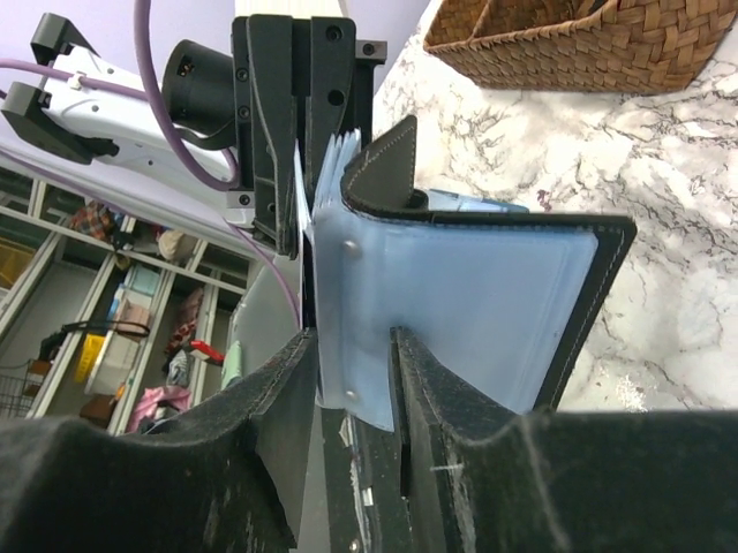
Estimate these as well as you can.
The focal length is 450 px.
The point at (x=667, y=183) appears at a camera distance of 26.3 cm.
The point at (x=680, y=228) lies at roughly 24.7 cm from the camera.
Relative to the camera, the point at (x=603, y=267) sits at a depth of 12.0 cm.
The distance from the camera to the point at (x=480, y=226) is 12.1 cm.
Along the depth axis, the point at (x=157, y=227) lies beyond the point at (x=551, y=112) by 226.0 cm.
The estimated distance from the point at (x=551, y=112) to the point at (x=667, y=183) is 13.9 cm.
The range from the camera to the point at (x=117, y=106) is 36.7 cm.
